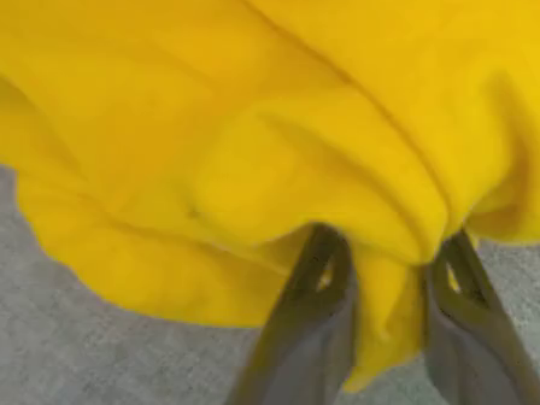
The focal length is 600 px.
Input: If you measured straight from point <352, 218> to point <246, 121> with a ruler, what would you get? No need to be exact. Write numbers in words.
Output: twenty-one millimetres
Input: Checking: how far is point <156, 279> from point <169, 78>? No need to be exact. Write numbers in words.
Output: thirty-two millimetres
Input: Work out how far point <473, 193> is from the camera's viewpoint. No need to be exact. Write numbers in words.
Output: eighty-four millimetres
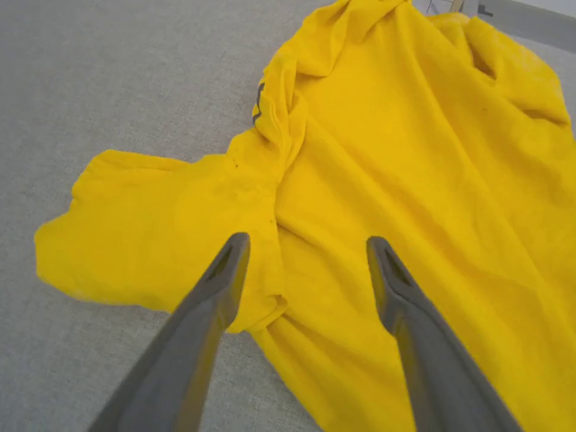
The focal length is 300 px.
Input: If you measured straight from point <98, 268> to point <41, 314> with a ruler, what would you get? No need to be exact. Write numbers in words.
Output: sixty-one millimetres
Input: Checking: how far is point <168, 146> from point <372, 26>? No need to be exact. Write numbers in words.
Output: one hundred eighty-nine millimetres
Input: Work out how far point <388, 386> is from the camera's viewpoint. No need to be exact. Write numbers in words.
Output: one hundred fifty-seven millimetres
